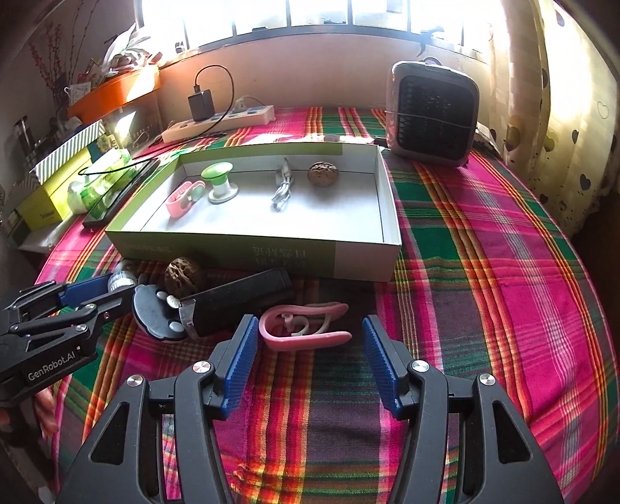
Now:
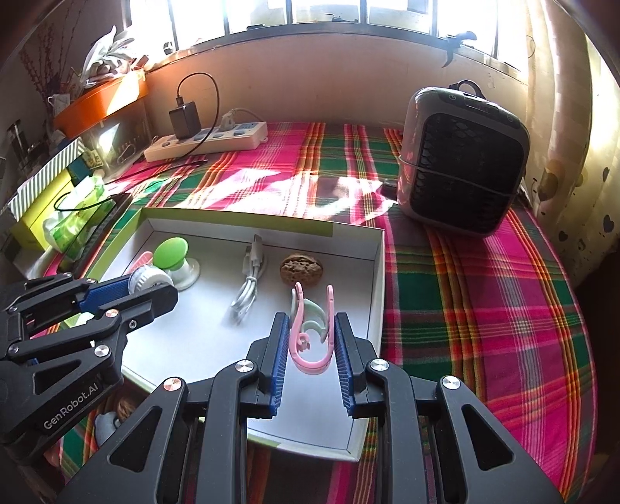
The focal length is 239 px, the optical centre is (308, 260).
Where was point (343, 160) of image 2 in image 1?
[341, 127]
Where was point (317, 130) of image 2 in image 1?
[316, 111]
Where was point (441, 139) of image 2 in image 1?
[412, 92]
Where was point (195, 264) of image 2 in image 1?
[233, 185]
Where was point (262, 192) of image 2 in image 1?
hidden
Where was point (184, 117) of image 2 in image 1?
[202, 101]
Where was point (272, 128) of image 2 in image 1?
[278, 112]
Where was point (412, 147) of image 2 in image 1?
[393, 100]
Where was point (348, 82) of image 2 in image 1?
[340, 73]
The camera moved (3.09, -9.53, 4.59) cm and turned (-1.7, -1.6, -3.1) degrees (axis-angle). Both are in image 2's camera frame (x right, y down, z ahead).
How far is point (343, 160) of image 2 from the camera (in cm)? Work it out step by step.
In image 1: (341, 127)
Lens distortion: too large to triangulate
Depth ≈ 30.8 cm
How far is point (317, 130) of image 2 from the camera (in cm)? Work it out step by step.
In image 1: (316, 111)
Lens distortion: too large to triangulate
Depth ≈ 39.0 cm
